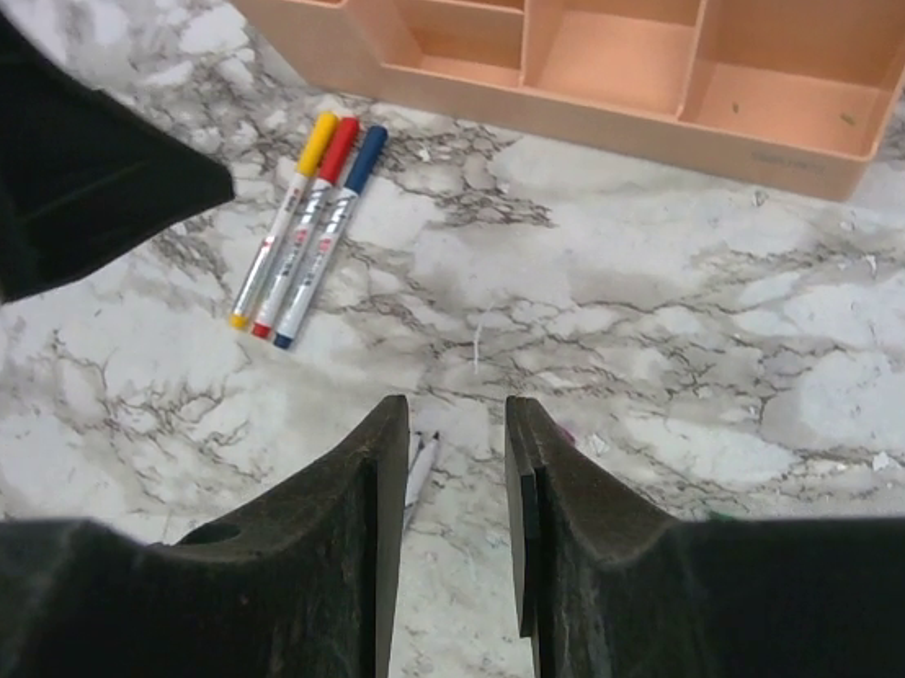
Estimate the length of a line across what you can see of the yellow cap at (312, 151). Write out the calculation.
True size: about 4.2 cm
Endpoints: (302, 174), (332, 112)
Size in pixels = sqrt((332 - 302)^2 + (174 - 112)^2) = 69 px
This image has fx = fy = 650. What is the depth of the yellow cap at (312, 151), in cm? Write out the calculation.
Depth = focal length * true size / size in pixels = 650 * 4.2 / 69 = 39.6 cm
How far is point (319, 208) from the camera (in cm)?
37.8
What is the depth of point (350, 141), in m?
0.384
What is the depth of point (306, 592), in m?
0.061
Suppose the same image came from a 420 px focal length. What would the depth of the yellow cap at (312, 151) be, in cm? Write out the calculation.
Depth = focal length * true size / size in pixels = 420 * 4.2 / 69 = 25.6 cm
